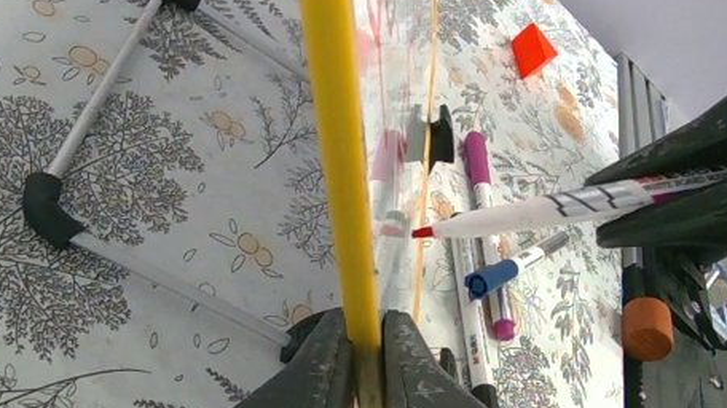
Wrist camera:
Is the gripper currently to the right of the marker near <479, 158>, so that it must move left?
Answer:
No
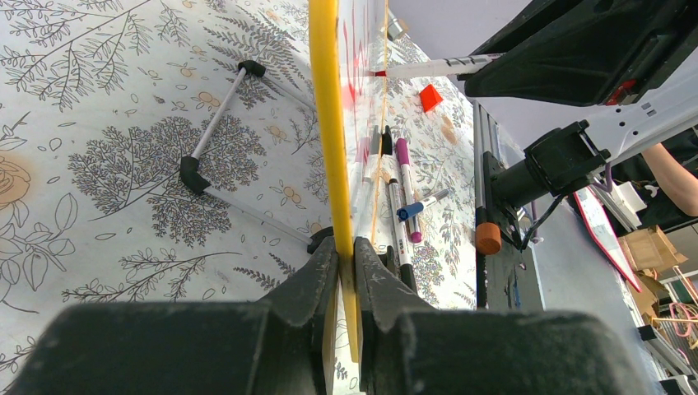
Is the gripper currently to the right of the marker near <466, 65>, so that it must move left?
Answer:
No
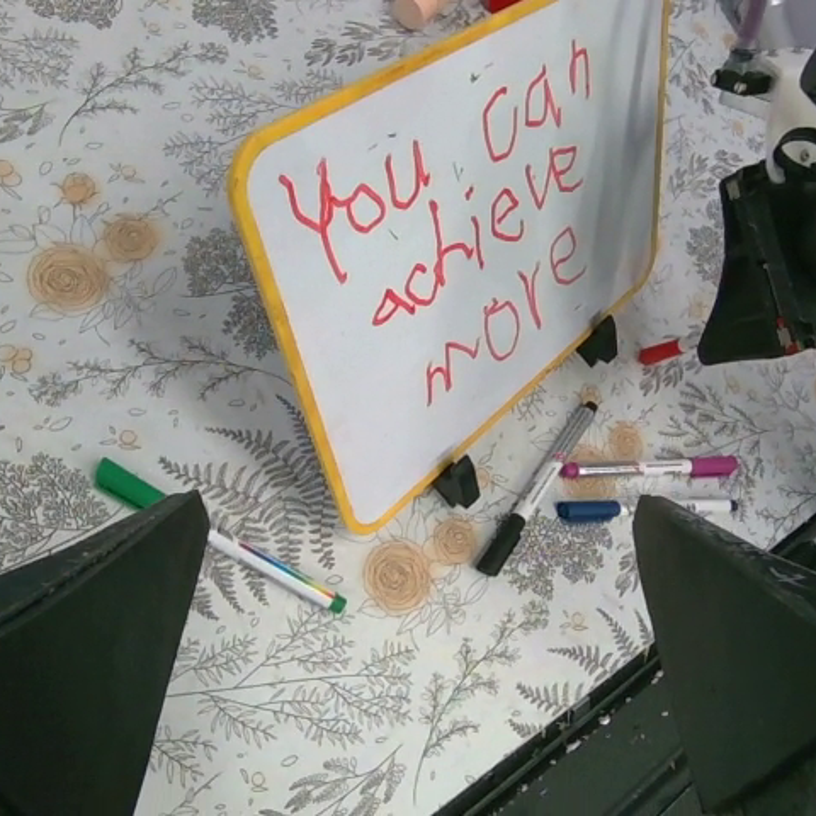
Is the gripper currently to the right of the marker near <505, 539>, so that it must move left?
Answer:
No
